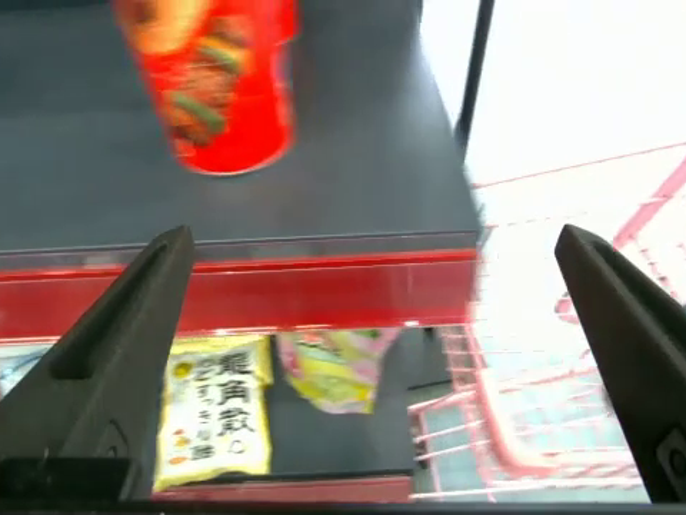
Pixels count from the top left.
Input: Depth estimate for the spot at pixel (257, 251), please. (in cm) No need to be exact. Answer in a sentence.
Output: In camera coordinates, the spot at pixel (257, 251) has a depth of 21 centimeters.
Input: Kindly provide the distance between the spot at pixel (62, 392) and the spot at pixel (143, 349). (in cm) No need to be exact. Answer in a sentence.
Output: The spot at pixel (143, 349) lies at a distance from the spot at pixel (62, 392) of about 2 centimeters.
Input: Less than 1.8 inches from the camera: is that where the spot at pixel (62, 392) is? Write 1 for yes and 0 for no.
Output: 0
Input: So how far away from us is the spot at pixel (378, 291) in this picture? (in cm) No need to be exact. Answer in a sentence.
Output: The distance from the camera to the spot at pixel (378, 291) is 22 centimeters.
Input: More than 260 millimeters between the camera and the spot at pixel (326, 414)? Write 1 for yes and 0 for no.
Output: 1
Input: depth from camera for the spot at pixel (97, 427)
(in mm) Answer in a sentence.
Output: The spot at pixel (97, 427) has a depth from the camera of 73 millimeters.
